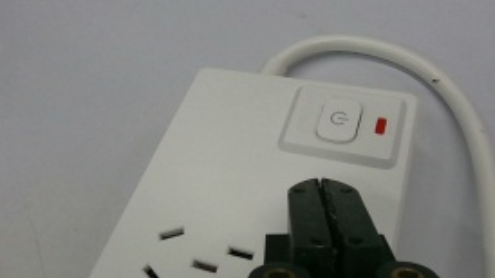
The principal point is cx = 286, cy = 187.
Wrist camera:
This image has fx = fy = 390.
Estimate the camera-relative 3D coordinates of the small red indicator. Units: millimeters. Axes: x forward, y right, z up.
(129, 31, 22)
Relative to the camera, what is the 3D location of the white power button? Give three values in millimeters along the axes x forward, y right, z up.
(132, 19, 26)
